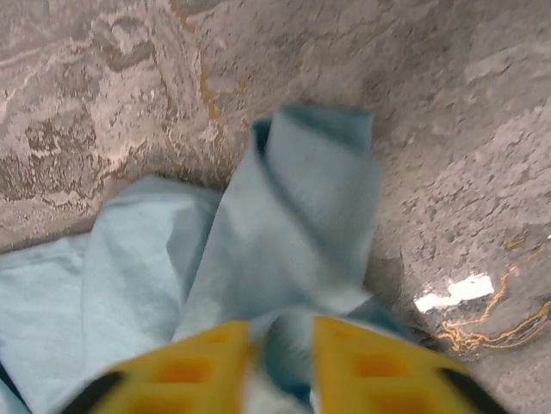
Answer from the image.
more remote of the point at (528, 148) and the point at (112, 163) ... the point at (112, 163)
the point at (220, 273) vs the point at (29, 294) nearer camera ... the point at (220, 273)
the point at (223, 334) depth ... 3.2 inches
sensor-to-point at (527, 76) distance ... 3.7 inches
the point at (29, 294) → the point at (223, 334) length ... 8.6 inches
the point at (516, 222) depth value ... 4.4 inches
